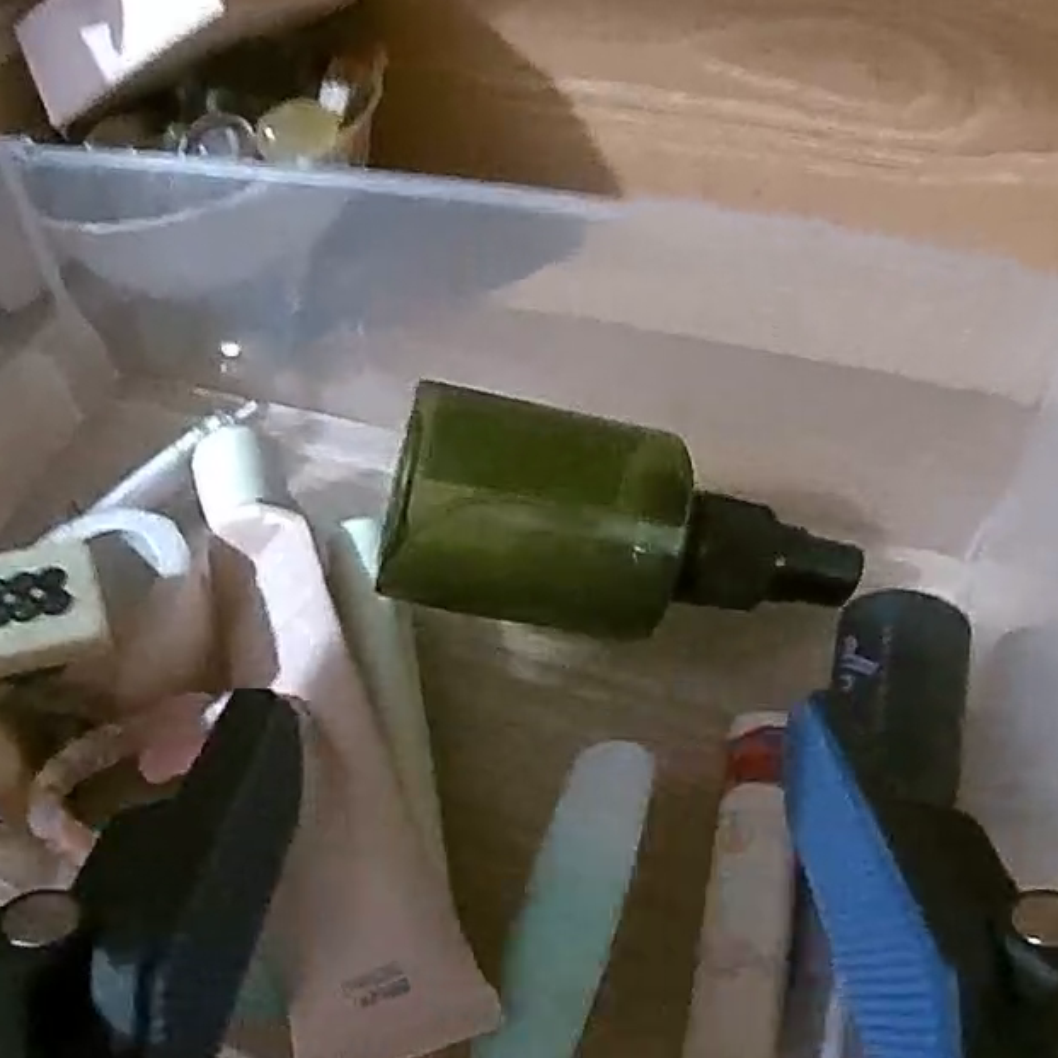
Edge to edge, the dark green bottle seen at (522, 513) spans 3.9 cm.
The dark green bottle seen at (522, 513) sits 18.7 cm from the camera.
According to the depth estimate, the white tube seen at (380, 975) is 14.4 cm from the camera.
